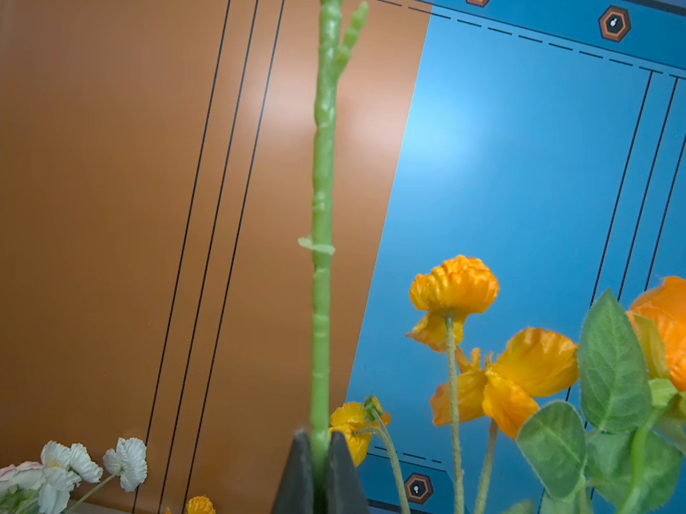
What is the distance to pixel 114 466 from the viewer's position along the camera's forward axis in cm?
48.8

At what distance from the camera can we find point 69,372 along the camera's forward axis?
48.9 centimetres

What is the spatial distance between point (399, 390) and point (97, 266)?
1.546 ft

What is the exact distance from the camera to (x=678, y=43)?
0.522 meters

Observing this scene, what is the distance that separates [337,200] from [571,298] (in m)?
0.369

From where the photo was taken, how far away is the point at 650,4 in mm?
515

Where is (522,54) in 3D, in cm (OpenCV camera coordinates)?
(25.1, -26.7, 50.6)

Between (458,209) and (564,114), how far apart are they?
0.640ft

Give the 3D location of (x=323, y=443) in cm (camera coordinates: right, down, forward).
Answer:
(-0.5, 4.0, 8.1)

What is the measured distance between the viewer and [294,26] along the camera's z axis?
47.6 cm

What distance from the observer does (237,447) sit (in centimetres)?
51.6

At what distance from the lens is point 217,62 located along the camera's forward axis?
472 mm

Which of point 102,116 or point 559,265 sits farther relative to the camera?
point 559,265

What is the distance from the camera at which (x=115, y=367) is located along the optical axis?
49.4 centimetres

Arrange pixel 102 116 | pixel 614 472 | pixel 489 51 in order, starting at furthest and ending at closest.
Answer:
pixel 489 51 → pixel 102 116 → pixel 614 472

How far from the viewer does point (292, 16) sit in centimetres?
47.5

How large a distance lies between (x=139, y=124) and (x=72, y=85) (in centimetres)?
10.5

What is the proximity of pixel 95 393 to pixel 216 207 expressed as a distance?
1.032ft

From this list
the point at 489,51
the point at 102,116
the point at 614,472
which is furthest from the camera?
the point at 489,51

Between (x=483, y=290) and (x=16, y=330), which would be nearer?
(x=483, y=290)

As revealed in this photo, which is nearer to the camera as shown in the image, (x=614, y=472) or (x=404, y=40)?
(x=614, y=472)

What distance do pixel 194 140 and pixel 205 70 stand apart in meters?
0.091

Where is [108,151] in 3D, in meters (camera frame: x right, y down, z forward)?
(-0.332, -0.139, 0.470)
